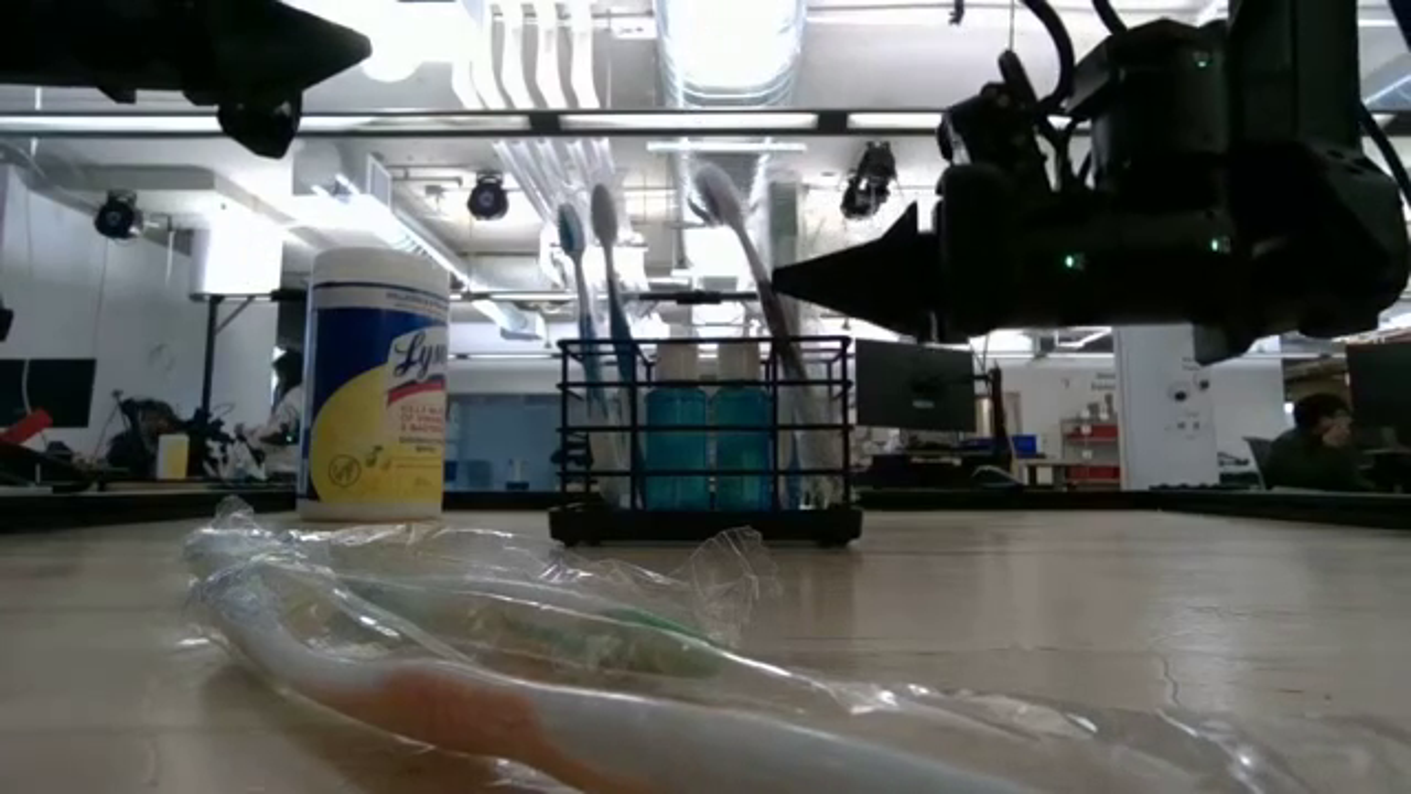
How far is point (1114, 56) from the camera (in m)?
0.334
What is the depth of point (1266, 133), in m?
0.346
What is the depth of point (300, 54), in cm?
39.3
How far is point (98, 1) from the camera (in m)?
0.317
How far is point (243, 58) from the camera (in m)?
0.380
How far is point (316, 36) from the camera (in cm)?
39.6
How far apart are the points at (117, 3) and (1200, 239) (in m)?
0.484
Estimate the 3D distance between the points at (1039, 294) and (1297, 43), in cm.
17.4
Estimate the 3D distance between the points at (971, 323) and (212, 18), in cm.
40.5
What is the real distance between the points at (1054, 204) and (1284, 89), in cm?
13.2
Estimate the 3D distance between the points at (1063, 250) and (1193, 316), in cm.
6.7
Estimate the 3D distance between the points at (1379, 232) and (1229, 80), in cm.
9.6
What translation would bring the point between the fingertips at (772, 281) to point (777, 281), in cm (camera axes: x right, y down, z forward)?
0.2, 0.1, -0.6
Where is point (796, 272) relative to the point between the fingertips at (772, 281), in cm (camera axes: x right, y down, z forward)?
1.1, -0.3, -1.1
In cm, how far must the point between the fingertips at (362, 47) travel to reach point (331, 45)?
1.7
